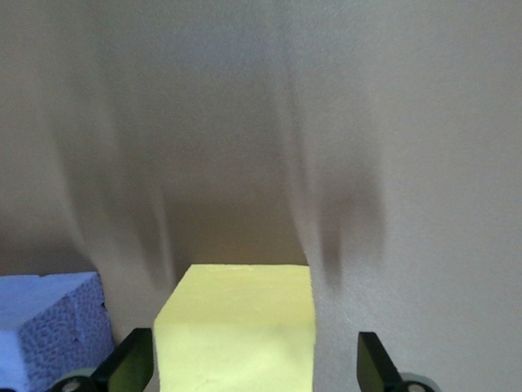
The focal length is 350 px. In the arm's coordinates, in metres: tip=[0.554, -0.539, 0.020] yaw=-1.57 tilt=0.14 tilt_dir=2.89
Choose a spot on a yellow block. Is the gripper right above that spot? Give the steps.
Yellow block: at (235, 349)
Where the gripper would land: (255, 349)
Gap right in the image ≈ -0.003 m
Gap up in the image ≈ 0.023 m
Image right, in the arm's axes = (cos(yaw), sin(yaw)) = (cos(-1.57), sin(-1.57)) = (0.001, -1.000)
Image up, in the arm's axes = (-sin(yaw), cos(yaw)) = (1.000, 0.001)
Move = gap right * image right + gap up * image up = -0.003 * (0.001, -1.000) + 0.023 * (1.000, 0.001) = (0.023, 0.003) m
Target = tip + move = (0.554, -0.539) + (0.023, 0.003) = (0.577, -0.536) m
Length of the move = sqrt(0.023^2 + 0.003^2) = 0.023 m
Lined up (within 0.02 m)? 0.023 >= 0.02, so no
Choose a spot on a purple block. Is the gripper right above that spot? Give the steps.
Purple block: at (41, 331)
Where the gripper would land: (255, 349)
Gap right in the image ≈ -0.089 m
Gap up in the image ≈ 0.019 m
Image right, in the arm's axes = (cos(yaw), sin(yaw)) = (cos(-1.57), sin(-1.57)) = (0.001, -1.000)
Image up, in the arm's axes = (-sin(yaw), cos(yaw)) = (1.000, 0.001)
Move = gap right * image right + gap up * image up = -0.089 * (0.001, -1.000) + 0.019 * (1.000, 0.001) = (0.019, 0.089) m
Target = tip + move = (0.554, -0.539) + (0.019, 0.089) = (0.573, -0.450) m
Length of the move = sqrt(0.019^2 + 0.089^2) = 0.091 m
Lined up (within 0.02 m)? 0.091 >= 0.02, so no
